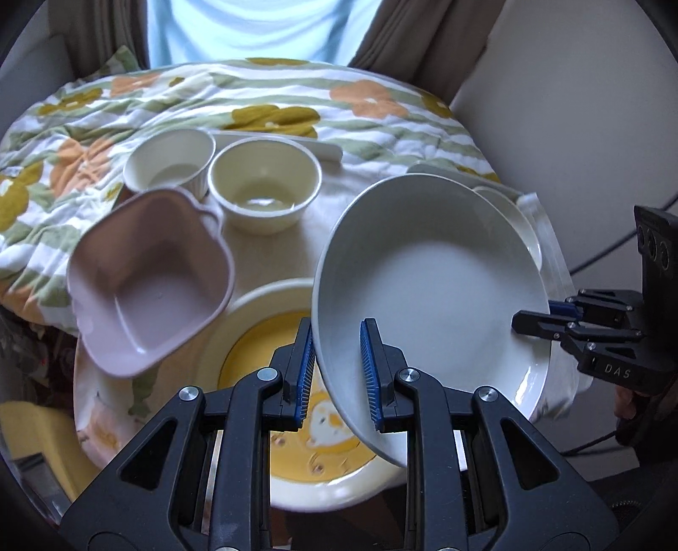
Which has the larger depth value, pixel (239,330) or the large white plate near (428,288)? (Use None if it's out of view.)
pixel (239,330)

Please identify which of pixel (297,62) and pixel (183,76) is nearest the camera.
pixel (183,76)

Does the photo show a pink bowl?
Yes

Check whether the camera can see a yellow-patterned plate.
Yes

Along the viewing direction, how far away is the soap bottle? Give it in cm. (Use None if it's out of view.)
None

